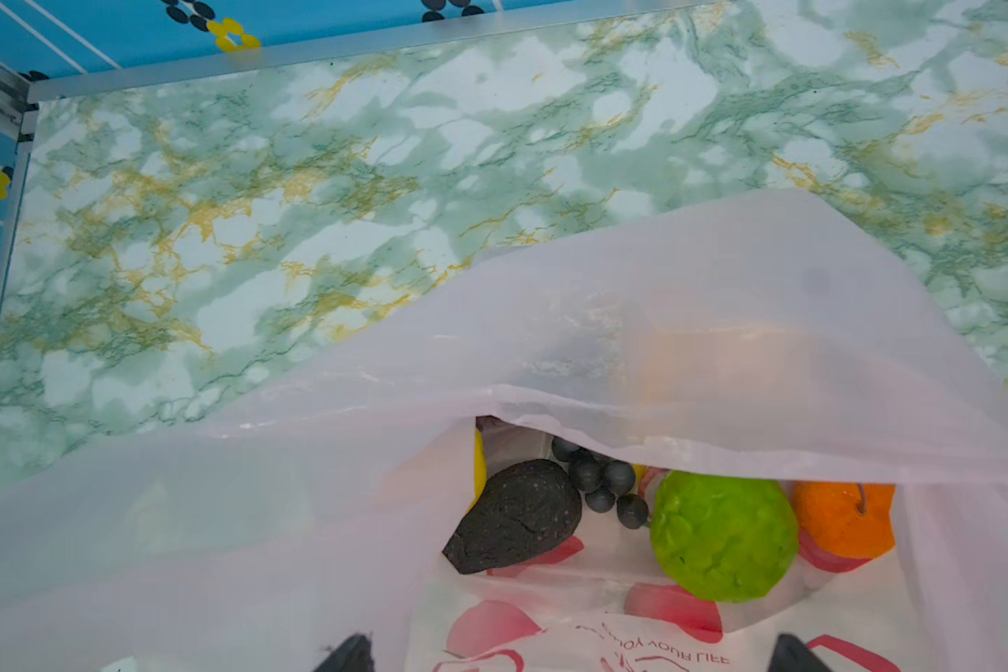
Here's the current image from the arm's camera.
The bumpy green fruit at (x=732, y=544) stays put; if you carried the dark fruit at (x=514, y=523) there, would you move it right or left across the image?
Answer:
right
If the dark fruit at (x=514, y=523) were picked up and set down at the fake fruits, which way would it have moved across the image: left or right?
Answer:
right
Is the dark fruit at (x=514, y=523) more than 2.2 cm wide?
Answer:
Yes
